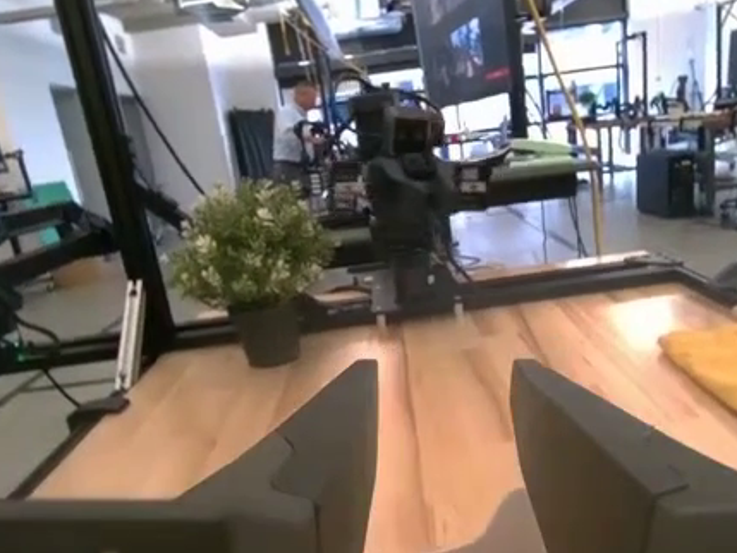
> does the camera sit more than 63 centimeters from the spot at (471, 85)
yes
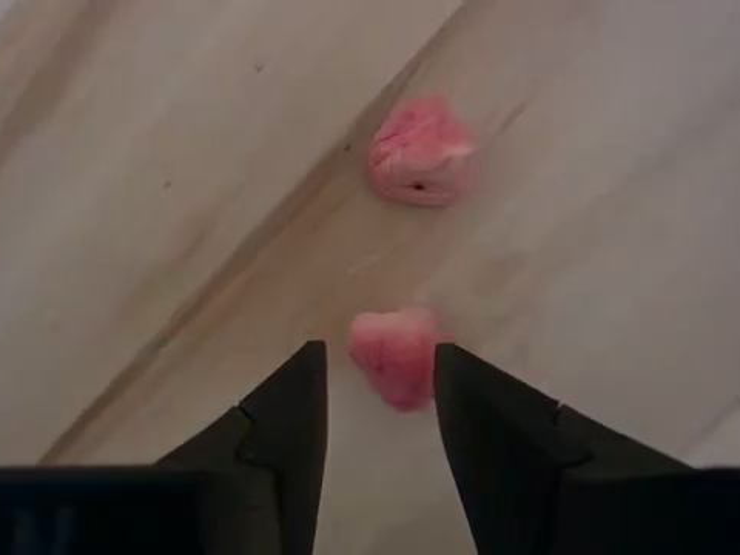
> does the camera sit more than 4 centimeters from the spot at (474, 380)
yes
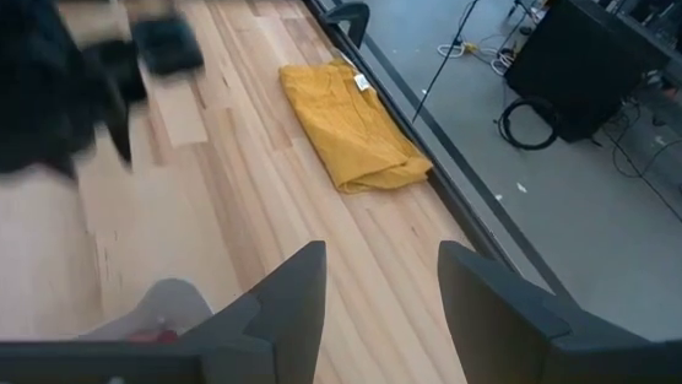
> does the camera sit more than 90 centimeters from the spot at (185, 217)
no
